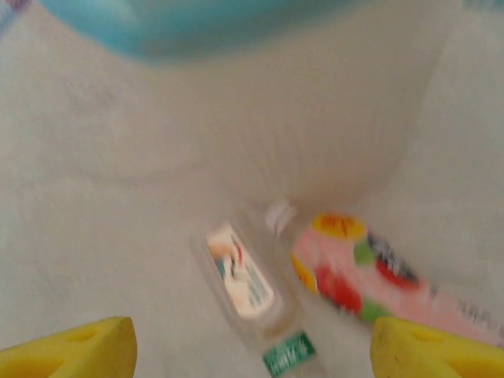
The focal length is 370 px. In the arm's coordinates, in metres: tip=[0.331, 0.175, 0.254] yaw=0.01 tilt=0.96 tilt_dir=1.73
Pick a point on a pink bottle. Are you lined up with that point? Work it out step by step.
Pink bottle: pixel (374, 277)
Going straight down, the gripper lands at: (311, 370)
Error right in the picture ≈ 0.051 m
Error up in the picture ≈ 0.058 m
Picture right, in the arm's axes = (cos(yaw), sin(yaw)) = (cos(0.01), sin(0.01)) = (1.000, 0.010)
Picture up, in the arm's axes = (-sin(yaw), cos(yaw)) = (-0.010, 1.000)
Move = error right × picture right + error up × picture up = 0.051 × (1.000, 0.010) + 0.058 × (-0.010, 1.000) = (0.050, 0.059) m
Target = tip + move = (0.331, 0.175) + (0.050, 0.059) = (0.381, 0.234) m
Length of the move = √(0.050² + 0.059²) = 0.077 m
Lined up (within 0.02 m)? 0.077 ≥ 0.02, so no
